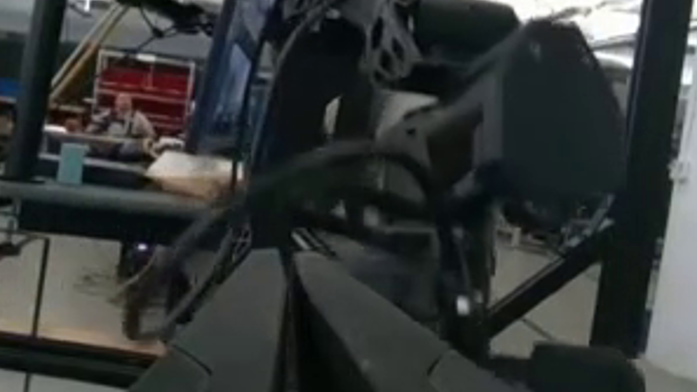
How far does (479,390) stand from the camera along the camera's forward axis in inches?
2.75

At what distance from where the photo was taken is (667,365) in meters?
3.834

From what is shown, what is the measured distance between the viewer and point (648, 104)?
708 mm

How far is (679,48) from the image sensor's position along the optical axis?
700 millimetres

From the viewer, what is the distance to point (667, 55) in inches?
27.59

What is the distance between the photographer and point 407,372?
7.2 cm

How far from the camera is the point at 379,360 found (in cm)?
7.4

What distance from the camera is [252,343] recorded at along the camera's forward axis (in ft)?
0.246
